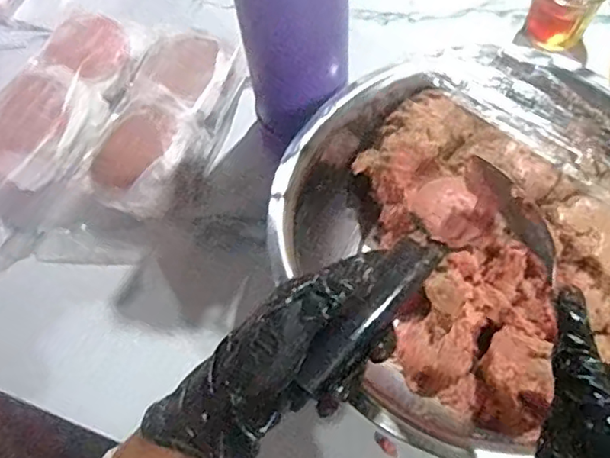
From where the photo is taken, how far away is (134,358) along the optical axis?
0.552 metres

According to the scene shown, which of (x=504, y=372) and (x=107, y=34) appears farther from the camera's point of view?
(x=107, y=34)

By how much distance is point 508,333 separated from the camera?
1.510 ft

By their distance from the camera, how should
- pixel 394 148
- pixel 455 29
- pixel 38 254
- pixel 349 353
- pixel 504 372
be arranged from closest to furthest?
pixel 349 353, pixel 504 372, pixel 394 148, pixel 38 254, pixel 455 29

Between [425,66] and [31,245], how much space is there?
39.9 centimetres

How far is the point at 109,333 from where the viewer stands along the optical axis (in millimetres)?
546

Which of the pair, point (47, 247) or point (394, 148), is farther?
point (47, 247)

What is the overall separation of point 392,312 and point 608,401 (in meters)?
0.120

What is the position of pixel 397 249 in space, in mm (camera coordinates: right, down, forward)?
(55, 12, 346)

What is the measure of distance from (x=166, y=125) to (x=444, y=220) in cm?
32.2

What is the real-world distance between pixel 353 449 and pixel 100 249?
28.6 centimetres

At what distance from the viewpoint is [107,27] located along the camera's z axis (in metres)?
0.627

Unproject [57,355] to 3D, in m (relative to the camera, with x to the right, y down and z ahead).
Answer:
(-0.209, 0.107, 0.538)

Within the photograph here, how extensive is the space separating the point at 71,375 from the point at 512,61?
0.469 m

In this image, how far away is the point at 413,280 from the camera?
0.339 meters

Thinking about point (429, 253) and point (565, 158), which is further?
point (565, 158)

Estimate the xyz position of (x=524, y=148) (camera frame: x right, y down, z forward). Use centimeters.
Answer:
(18.0, -6.6, 47.0)

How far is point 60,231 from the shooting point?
0.572 metres

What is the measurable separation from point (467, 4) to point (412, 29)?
8.0 centimetres

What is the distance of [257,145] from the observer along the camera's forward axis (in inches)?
23.82

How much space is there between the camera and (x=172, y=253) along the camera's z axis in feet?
1.866

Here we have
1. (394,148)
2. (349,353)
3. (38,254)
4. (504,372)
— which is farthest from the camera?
(38,254)

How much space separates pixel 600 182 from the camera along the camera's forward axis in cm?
45.0
